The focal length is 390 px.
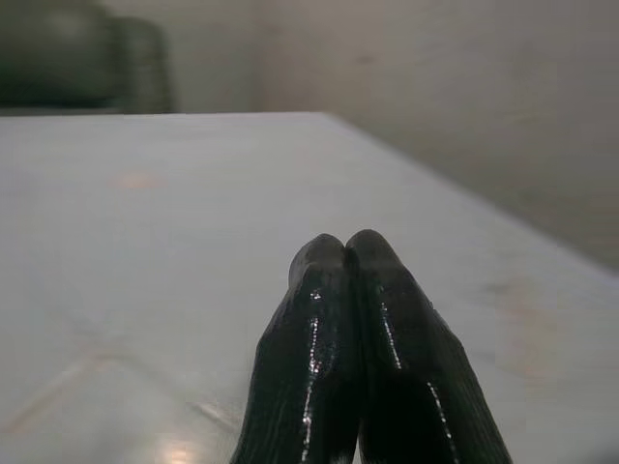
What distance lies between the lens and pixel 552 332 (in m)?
0.23

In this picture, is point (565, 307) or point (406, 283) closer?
point (406, 283)

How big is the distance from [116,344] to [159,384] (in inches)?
1.63

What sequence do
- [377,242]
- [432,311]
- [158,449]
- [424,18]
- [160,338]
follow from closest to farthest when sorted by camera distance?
[432,311] → [377,242] → [158,449] → [160,338] → [424,18]

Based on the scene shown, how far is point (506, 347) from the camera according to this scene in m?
0.21

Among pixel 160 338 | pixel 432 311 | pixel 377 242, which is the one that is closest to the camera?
pixel 432 311

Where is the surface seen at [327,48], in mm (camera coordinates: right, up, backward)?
(43, 463, -1019)

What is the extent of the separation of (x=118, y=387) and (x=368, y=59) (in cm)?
85.1

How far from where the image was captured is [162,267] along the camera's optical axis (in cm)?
28.1

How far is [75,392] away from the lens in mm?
184

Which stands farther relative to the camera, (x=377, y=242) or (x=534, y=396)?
(x=534, y=396)

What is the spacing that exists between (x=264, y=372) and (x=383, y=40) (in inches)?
35.34

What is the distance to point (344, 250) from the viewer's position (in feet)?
0.30

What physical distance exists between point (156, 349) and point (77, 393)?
0.04m

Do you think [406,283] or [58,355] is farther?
[58,355]

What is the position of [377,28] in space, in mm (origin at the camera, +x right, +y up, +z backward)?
(144, 427, -842)

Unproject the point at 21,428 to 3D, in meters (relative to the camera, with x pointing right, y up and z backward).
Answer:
(-0.124, -0.087, -0.168)

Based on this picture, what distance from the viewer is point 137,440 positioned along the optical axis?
0.16 metres

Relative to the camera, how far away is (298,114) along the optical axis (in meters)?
0.83

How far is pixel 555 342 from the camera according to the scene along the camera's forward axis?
0.722ft

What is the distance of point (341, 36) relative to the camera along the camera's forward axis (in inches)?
37.08

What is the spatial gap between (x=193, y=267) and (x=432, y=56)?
28.30 inches

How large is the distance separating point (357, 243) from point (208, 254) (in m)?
0.23
